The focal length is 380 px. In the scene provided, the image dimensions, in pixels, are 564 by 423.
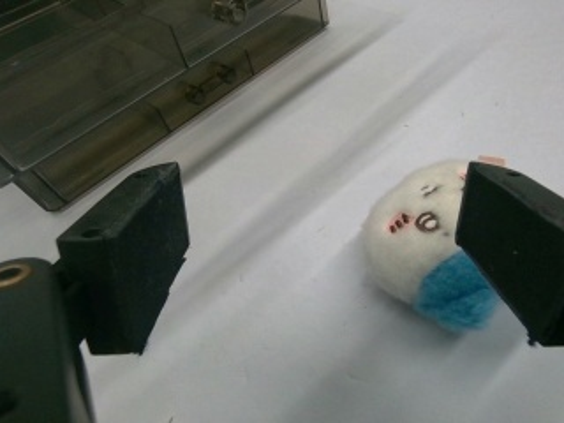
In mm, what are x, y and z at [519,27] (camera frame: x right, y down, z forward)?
(155, -120, 240)

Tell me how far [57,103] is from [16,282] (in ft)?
0.307

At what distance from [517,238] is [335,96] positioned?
17.5 centimetres

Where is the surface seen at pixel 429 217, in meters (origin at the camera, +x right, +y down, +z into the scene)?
(0.050, 0.002, 0.126)

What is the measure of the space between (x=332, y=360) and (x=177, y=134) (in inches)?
6.75

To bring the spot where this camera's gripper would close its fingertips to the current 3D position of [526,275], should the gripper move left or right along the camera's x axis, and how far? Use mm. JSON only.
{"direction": "right", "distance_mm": 41}

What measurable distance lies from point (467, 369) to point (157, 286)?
10.3 cm

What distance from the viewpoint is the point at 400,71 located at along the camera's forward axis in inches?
9.38

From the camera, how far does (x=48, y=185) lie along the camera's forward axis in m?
0.211

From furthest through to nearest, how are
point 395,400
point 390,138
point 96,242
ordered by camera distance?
point 390,138 → point 395,400 → point 96,242

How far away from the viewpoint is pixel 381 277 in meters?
0.133

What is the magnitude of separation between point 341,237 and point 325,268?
0.017 m

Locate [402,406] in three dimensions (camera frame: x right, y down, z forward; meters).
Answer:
(0.039, 0.063, 0.122)

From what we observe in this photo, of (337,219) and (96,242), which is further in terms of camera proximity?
(337,219)

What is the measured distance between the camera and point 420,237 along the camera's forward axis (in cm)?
12.4

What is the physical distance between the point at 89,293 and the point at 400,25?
10.95 inches

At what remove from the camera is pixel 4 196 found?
241mm

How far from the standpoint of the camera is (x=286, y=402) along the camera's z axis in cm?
13.1

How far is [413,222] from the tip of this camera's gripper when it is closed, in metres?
0.041

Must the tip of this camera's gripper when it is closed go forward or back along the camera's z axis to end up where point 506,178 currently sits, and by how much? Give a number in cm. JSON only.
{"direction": "back", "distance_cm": 1.8}

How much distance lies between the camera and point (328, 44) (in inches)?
10.93

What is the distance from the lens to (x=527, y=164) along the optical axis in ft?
0.559

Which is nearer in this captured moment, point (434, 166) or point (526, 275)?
point (526, 275)

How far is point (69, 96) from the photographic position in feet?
0.462

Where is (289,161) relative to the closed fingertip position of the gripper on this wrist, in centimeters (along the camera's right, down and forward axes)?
(-0.6, -2.3, 10.1)

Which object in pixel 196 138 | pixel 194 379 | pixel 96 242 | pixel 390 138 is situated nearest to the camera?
pixel 96 242

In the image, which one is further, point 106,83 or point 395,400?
point 106,83
